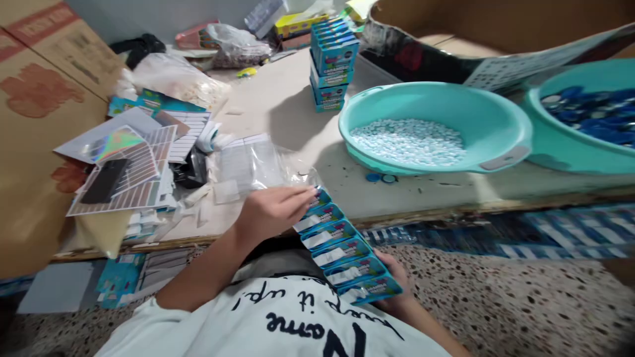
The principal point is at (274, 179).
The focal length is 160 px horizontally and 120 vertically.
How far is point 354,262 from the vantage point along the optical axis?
0.226 meters

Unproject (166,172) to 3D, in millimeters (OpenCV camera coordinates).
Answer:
(-285, -25, 417)

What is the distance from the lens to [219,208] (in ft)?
1.367

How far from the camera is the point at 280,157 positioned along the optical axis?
457mm

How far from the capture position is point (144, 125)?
18.86 inches

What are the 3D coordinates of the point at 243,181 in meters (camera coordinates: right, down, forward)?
(-0.085, 0.009, 0.438)

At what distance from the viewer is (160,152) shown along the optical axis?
0.447 m

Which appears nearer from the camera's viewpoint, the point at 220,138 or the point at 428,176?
the point at 428,176

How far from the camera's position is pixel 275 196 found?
207mm

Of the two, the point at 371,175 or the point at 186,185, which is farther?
the point at 186,185

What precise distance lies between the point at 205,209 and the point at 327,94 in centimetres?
54.4

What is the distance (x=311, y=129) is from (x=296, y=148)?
0.339 feet

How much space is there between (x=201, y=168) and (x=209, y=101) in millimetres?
331

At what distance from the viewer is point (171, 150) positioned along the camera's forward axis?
44.0cm

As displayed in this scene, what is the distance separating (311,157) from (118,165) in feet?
1.801

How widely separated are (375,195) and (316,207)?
0.206 m

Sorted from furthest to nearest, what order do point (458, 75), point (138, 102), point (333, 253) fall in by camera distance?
point (138, 102) > point (458, 75) > point (333, 253)

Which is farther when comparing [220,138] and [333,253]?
[220,138]

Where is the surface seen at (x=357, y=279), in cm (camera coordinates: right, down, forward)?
(11.7, 18.8, 22.2)

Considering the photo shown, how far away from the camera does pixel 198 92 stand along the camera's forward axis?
1.702 ft

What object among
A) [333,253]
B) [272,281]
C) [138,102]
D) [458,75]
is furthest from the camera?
[138,102]

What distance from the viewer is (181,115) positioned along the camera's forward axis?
50.8cm

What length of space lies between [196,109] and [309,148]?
40.3 cm
